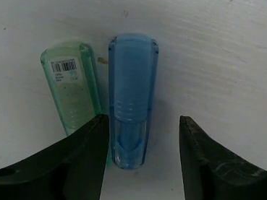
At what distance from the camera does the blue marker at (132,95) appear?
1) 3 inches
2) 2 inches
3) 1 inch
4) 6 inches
4
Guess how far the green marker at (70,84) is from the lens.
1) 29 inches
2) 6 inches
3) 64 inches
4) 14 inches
2
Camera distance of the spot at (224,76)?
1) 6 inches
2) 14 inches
1
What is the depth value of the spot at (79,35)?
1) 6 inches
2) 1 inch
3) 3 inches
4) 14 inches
1
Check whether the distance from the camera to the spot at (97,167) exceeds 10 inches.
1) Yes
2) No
2
